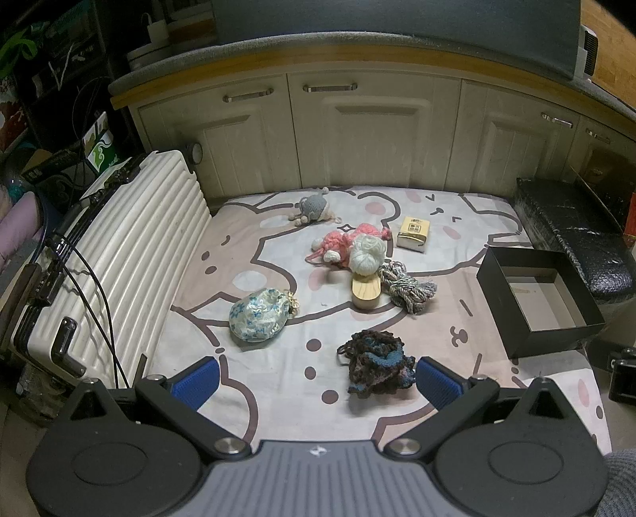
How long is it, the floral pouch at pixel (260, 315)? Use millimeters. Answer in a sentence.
Based on the photo, the length of the floral pouch at pixel (260, 315) is estimated at 113 millimeters.

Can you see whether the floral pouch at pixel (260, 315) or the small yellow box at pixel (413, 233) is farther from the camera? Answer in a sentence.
Comparing the small yellow box at pixel (413, 233) and the floral pouch at pixel (260, 315), the more distant object is the small yellow box.

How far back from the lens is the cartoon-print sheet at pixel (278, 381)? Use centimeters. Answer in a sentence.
The cartoon-print sheet at pixel (278, 381) appears at a camera distance of 39.1 centimeters.

